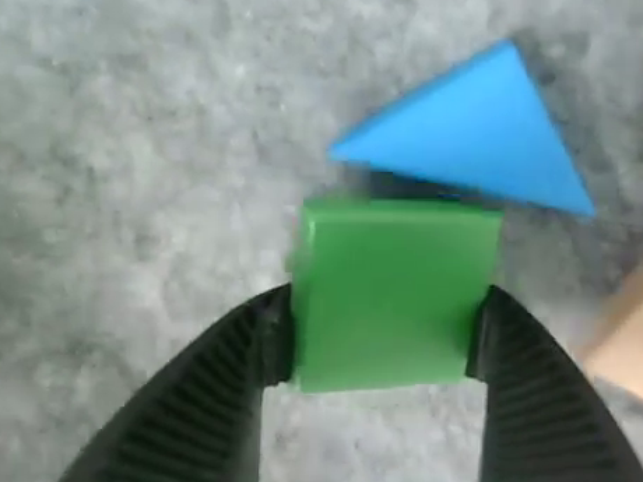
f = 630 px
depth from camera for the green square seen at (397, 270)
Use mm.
109 mm.
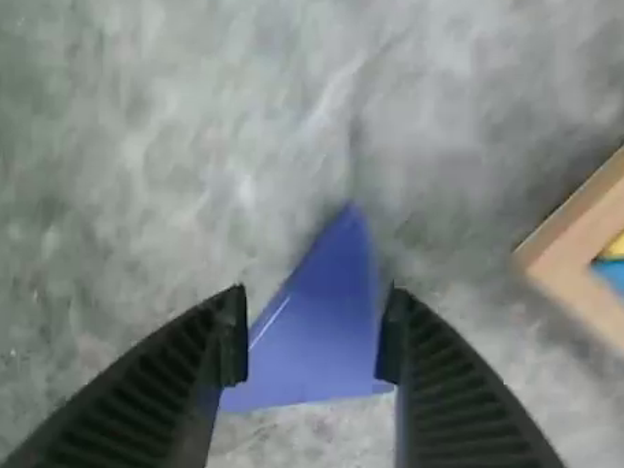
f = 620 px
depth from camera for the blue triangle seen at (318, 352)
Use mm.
153 mm.
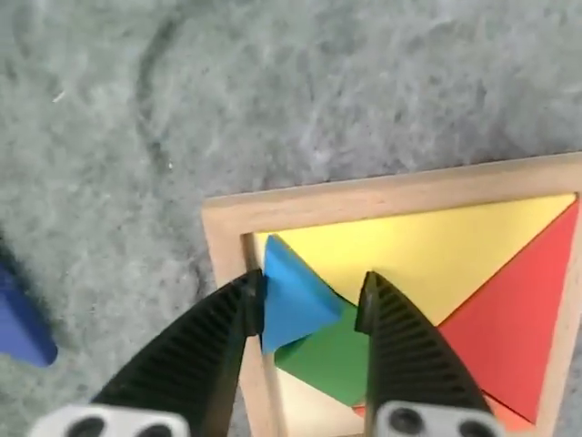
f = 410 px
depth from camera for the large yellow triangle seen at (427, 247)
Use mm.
131 mm.
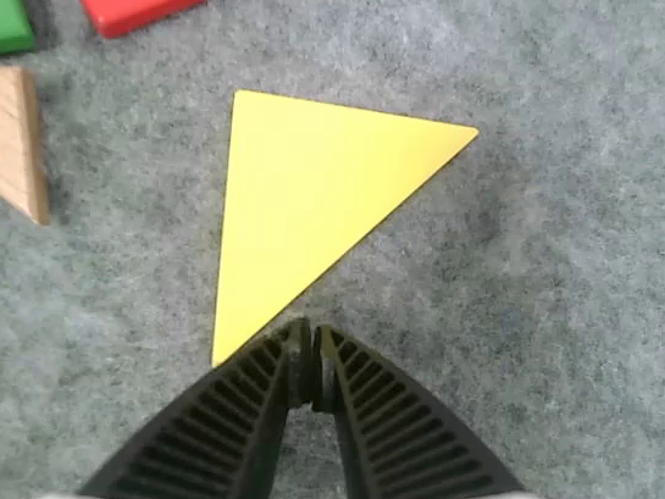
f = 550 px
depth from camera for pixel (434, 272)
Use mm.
152 mm.
